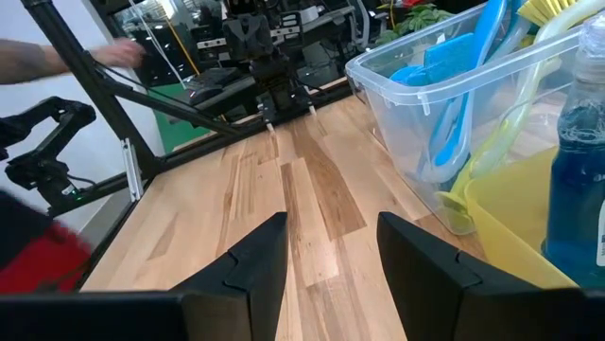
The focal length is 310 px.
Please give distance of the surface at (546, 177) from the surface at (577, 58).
0.127 m.
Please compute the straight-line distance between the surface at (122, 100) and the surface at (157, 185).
0.276 m.
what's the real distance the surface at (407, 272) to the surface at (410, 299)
0.007 m.
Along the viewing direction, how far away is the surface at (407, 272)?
0.081 m.
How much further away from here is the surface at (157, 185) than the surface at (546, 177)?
0.434 m.
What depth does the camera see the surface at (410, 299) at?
0.080 m.
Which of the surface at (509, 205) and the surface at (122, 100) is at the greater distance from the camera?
The surface at (122, 100).
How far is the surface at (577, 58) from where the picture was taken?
0.153 m.
